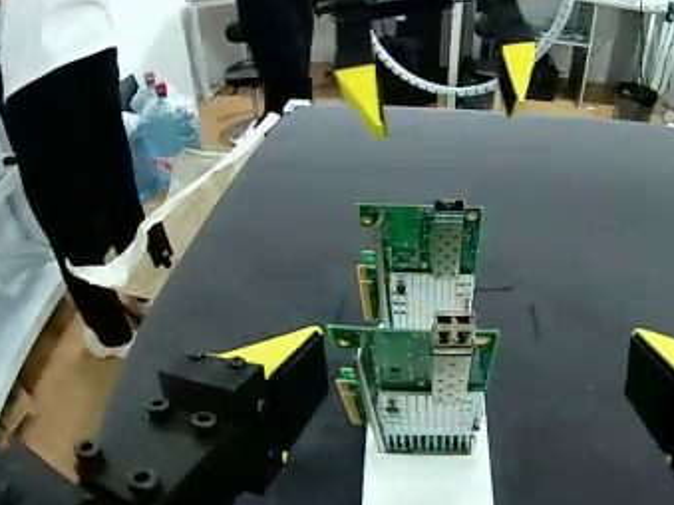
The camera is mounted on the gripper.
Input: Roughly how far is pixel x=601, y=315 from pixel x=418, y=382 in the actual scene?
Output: 227 mm.
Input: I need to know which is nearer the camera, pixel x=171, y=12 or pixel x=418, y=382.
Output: Pixel x=418, y=382.
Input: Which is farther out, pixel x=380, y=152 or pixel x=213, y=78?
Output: Pixel x=213, y=78.
